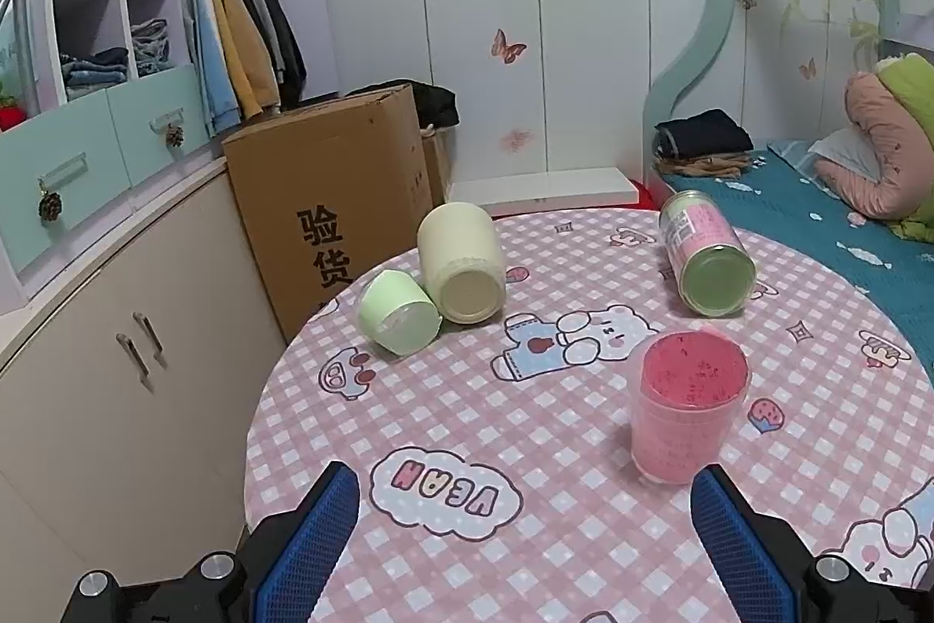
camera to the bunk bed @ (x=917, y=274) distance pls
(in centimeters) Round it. 96 centimeters
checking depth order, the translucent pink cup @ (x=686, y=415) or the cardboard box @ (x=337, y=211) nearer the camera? The translucent pink cup
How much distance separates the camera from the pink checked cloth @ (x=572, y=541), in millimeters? 244 millimeters
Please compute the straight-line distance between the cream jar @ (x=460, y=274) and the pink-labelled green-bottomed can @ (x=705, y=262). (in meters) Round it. 0.20 meters
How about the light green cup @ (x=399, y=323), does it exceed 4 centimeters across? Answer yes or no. Yes
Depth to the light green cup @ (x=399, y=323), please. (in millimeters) 368 millimeters
